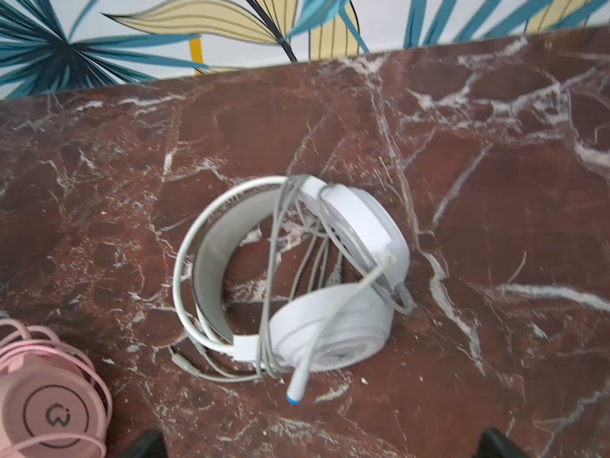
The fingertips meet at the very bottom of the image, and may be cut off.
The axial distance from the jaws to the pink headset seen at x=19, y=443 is 79 mm.
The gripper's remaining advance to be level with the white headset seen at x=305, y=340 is 107 mm.
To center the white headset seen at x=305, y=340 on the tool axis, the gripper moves 6 mm left and 52 mm down.
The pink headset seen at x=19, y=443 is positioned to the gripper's left.
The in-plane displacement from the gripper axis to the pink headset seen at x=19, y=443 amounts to 200 mm left and 110 mm down.
